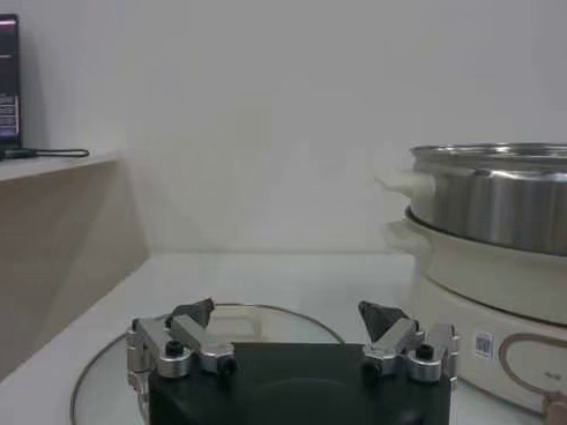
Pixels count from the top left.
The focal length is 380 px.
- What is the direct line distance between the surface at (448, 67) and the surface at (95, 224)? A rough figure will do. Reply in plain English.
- The real-world distance between the surface at (448, 67) and the surface at (95, 224) is approximately 0.75m.
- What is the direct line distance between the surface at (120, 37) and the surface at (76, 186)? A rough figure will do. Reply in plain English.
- The real-world distance between the surface at (120, 37) and the surface at (76, 186) is approximately 0.31m.
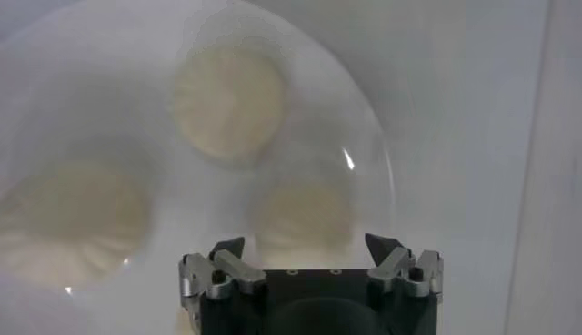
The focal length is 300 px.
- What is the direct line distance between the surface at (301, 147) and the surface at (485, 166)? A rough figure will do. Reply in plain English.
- The real-world distance between the surface at (301, 147) and the surface at (485, 166) is approximately 0.21m.
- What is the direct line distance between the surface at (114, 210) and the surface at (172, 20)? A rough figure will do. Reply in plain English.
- The real-world distance between the surface at (114, 210) and the surface at (172, 20) is approximately 0.14m.
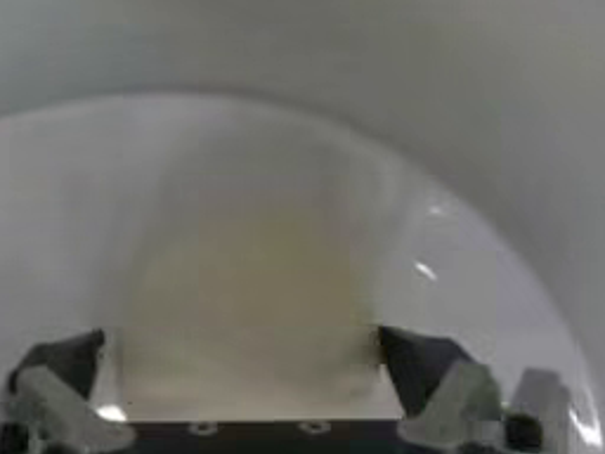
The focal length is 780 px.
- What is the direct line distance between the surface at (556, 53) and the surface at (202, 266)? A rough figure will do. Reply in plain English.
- The real-world distance between the surface at (556, 53) and the surface at (202, 266) is approximately 0.16m.
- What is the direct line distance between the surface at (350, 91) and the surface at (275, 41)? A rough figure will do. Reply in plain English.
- The real-world distance between the surface at (350, 91) and the surface at (275, 41) is approximately 0.03m.
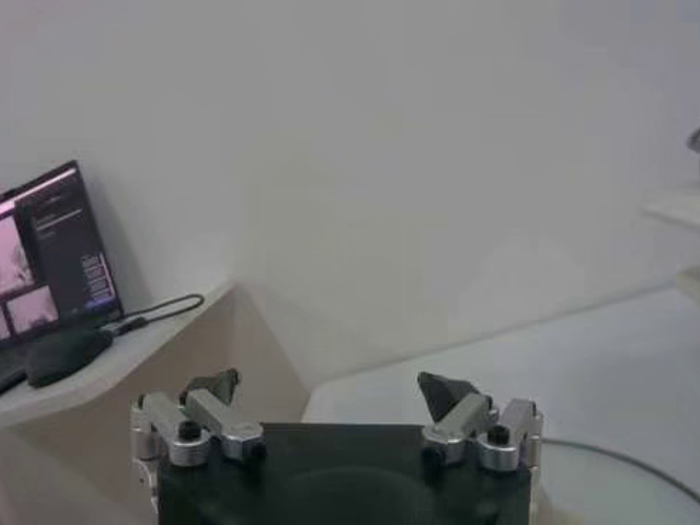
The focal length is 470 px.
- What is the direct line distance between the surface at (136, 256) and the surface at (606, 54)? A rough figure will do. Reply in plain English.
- The real-world distance between the surface at (136, 256) and the surface at (606, 54) is approximately 0.71m.
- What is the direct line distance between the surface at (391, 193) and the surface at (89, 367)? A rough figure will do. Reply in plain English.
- The real-world distance between the surface at (391, 193) and the surface at (89, 367) is approximately 0.43m.
